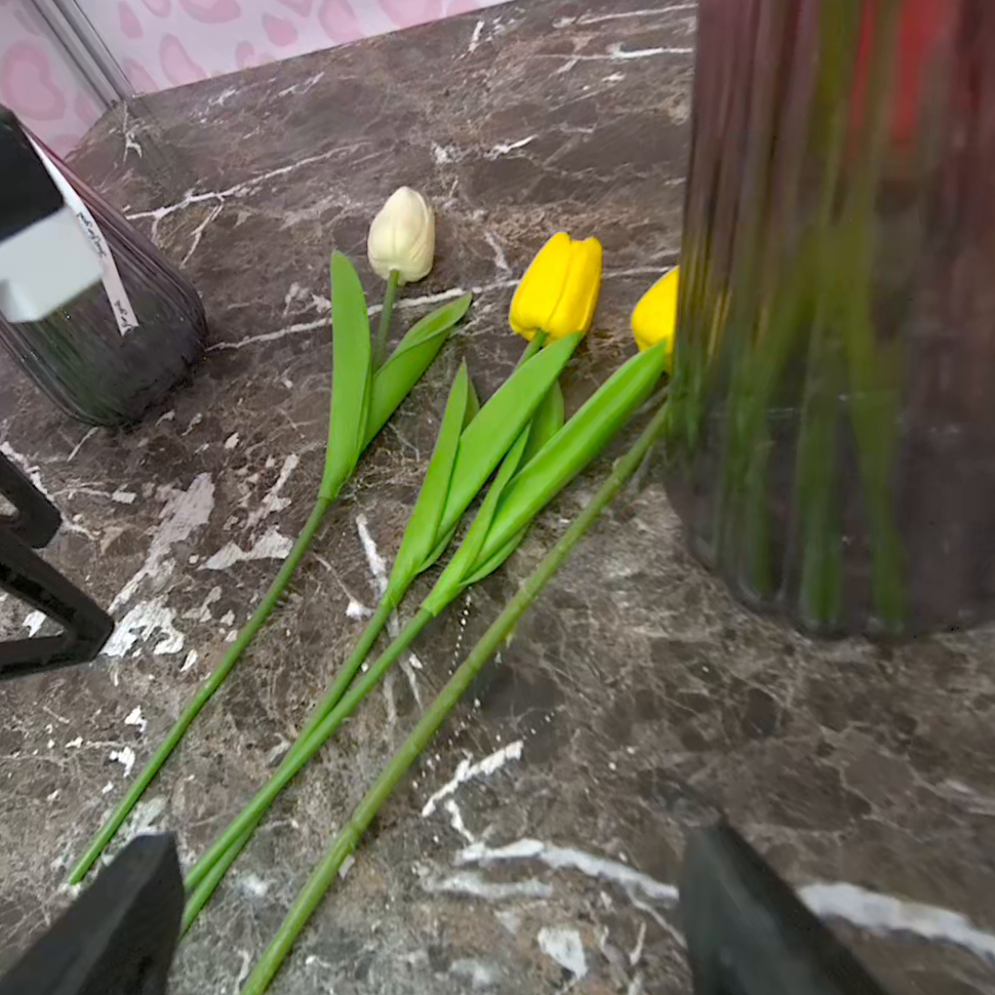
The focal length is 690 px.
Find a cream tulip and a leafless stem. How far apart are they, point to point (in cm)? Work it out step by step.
Cream tulip: pixel (402, 234), depth ≈ 35.4 cm
Leafless stem: pixel (452, 683), depth ≈ 22.9 cm
Offset across the image ≈ 18.2 cm
Depth offset = 35.4 − 22.9 = 12.5 cm
Distance = √(offset across the image² + depth offset²) = √(18.2² + 12.5²) = 22.1 cm
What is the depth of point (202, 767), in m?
0.264
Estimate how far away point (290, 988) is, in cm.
21.0
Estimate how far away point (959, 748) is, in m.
0.178
